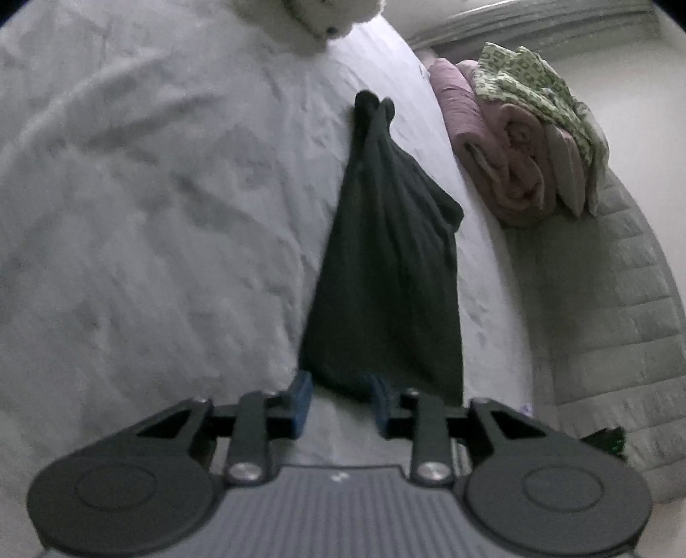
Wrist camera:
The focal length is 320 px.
What's the depth to the point at (246,430)? Reply in plain English.
Its depth is about 7.7 cm.

Estimate depth: the point at (157,514). Reply in plain English.
That's 4.2 cm.

Work out whether the point at (407,316) or the point at (364,356) is the more distant one. Reply in plain English.
That's the point at (407,316).

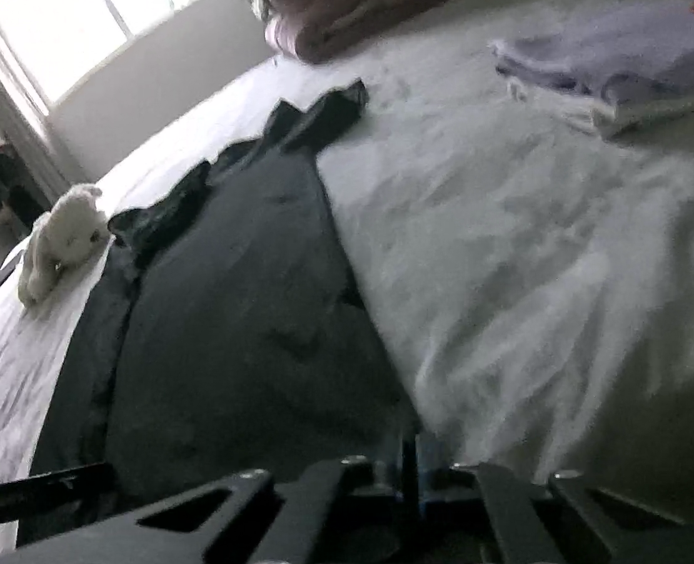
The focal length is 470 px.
What's the depth to the point at (413,115)? Reply in plain English.
Its depth is about 44.3 cm.

Estimate depth: the point at (95,421). Reply in plain English.
That's 31.3 cm.

Work out whether the point at (416,127) or the point at (119,20) is the more distant one. Reply in plain English.
That's the point at (119,20).

